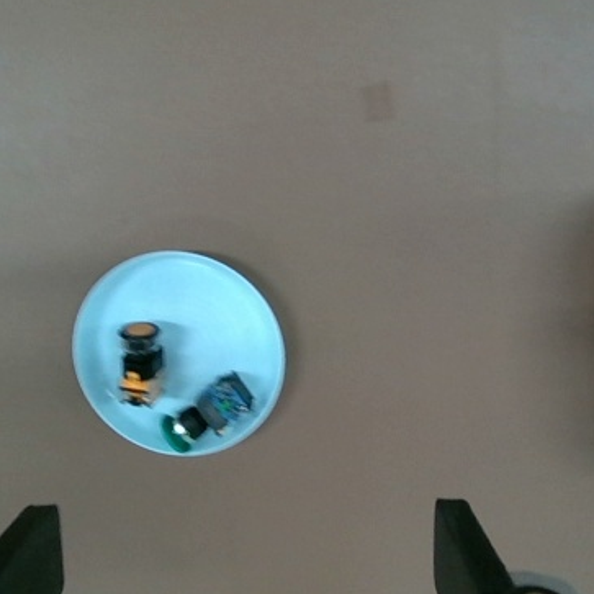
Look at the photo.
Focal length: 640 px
For this frame, decide whether the end effector is aligned with the blue plate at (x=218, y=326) to within 4 cm.
No

How far must the jaws travel forward to reach the level of the blue plate? No need to be exact.
40 cm

